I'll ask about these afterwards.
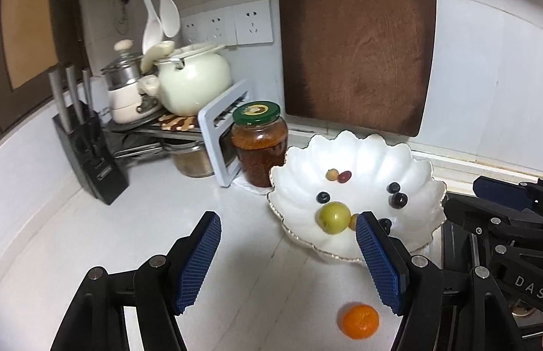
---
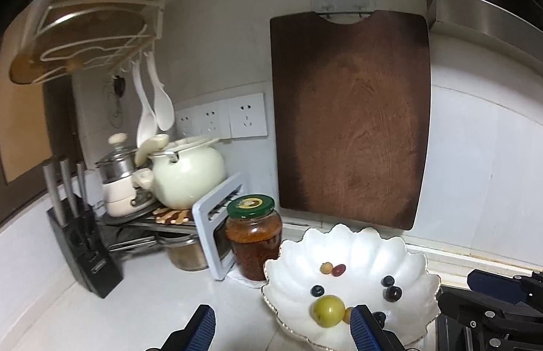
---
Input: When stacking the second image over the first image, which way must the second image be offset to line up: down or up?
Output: up
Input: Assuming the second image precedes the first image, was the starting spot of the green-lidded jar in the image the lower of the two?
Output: yes
